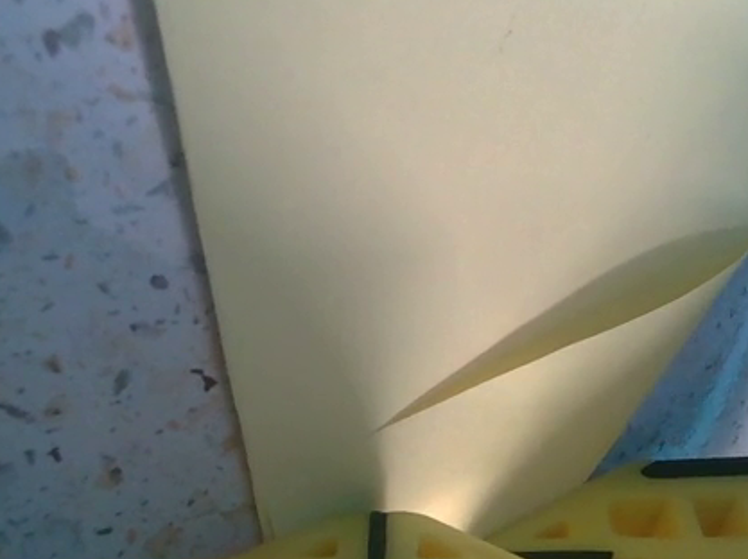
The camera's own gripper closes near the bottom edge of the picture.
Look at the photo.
claw tip to the paper at column 476, row 135 distance - 5.5 cm.
